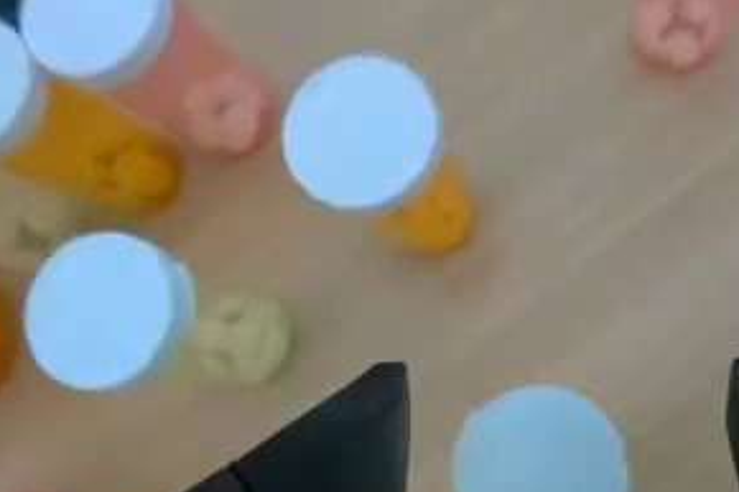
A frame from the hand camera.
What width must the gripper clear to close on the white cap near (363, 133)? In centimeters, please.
2.7 centimeters

